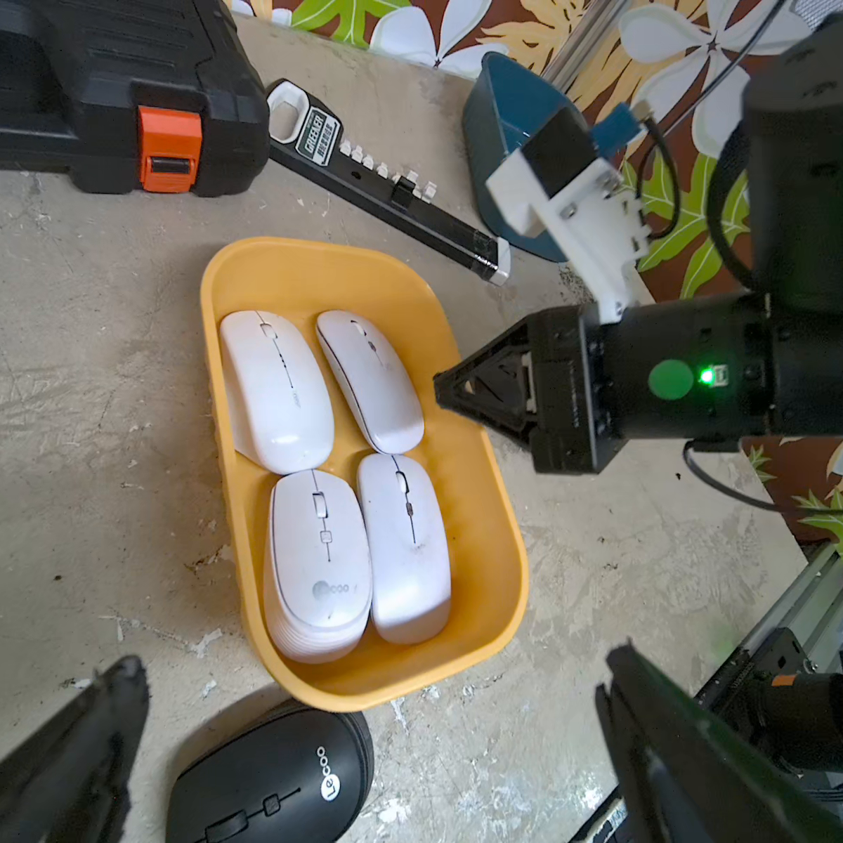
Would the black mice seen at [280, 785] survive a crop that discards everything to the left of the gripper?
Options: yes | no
no
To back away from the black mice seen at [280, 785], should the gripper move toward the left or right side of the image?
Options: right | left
right
